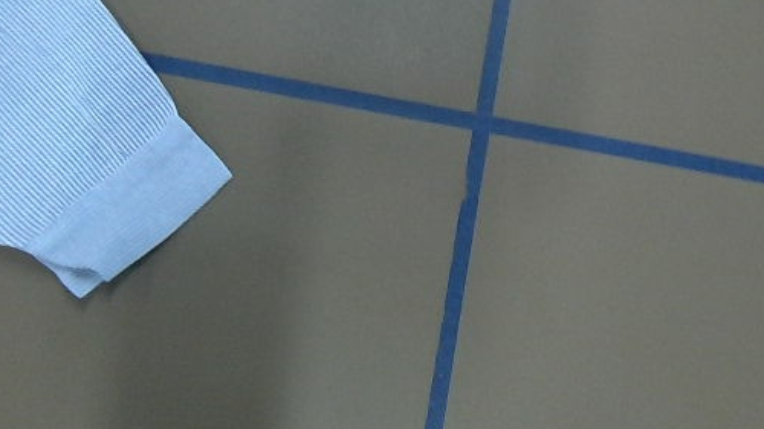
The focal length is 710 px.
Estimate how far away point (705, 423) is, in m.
0.396
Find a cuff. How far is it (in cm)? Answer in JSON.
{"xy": [167, 180], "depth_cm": 38.1}
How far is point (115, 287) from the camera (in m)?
0.375
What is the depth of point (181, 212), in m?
0.381
